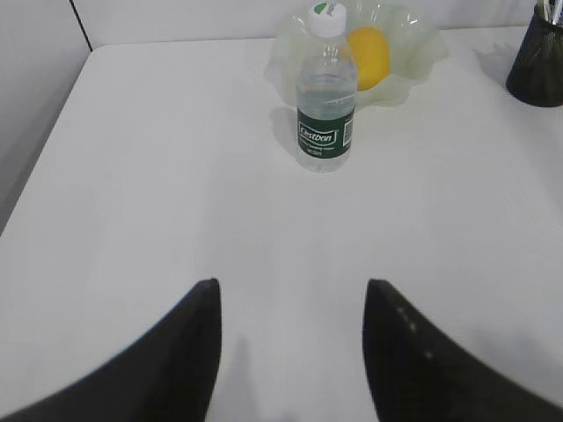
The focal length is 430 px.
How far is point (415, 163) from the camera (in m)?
0.479
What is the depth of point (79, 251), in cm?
41.8
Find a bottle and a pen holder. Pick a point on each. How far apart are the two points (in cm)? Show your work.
Bottle: pixel (327, 76), depth ≈ 39.3 cm
Pen holder: pixel (534, 81), depth ≈ 51.6 cm
Gap in the image plane ≈ 25.8 cm
Depth gap = 51.6 - 39.3 = 12.3 cm
Distance = √(gap in the image plane² + depth gap²) = √(25.8² + 12.3²) = 28.6 cm
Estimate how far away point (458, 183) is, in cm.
45.7
